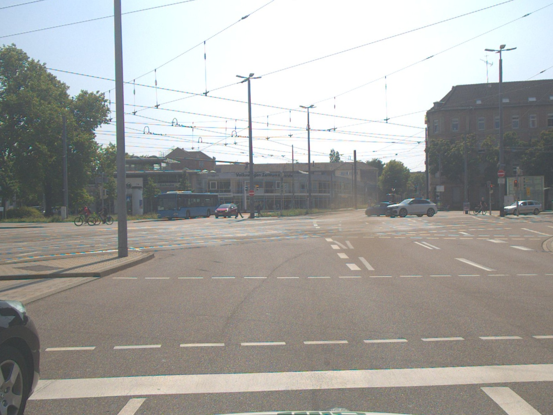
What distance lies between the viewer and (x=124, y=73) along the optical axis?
1539 centimetres

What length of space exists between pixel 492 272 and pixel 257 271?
553cm

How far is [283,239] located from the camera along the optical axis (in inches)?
909

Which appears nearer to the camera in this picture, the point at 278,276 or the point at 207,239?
the point at 278,276

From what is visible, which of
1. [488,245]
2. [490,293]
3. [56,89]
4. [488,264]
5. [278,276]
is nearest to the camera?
[490,293]

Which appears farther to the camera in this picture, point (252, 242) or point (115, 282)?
point (252, 242)

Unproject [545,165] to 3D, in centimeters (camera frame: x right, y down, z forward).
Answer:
(3766, -566, 7697)

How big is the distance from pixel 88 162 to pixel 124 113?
62.8m

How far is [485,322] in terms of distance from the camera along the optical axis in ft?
24.2

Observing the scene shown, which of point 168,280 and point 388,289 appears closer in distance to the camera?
point 388,289

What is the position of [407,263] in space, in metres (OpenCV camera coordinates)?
(3.51, 1.41, 14.85)

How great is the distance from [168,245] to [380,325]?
15061 millimetres

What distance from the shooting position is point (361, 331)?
6.93m

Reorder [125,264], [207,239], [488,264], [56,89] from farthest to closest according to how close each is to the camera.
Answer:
[56,89]
[207,239]
[488,264]
[125,264]

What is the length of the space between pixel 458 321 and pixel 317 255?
9739 millimetres

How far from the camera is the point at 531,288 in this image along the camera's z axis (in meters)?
10.4

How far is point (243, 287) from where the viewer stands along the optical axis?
34.1ft

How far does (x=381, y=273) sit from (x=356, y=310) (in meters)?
4.79

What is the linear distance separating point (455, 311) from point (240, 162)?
49623 millimetres

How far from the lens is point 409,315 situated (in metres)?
7.85

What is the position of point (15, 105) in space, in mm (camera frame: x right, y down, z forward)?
(-29123, -10869, 62993)

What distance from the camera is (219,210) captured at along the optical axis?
6289cm

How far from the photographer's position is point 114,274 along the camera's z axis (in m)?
12.5
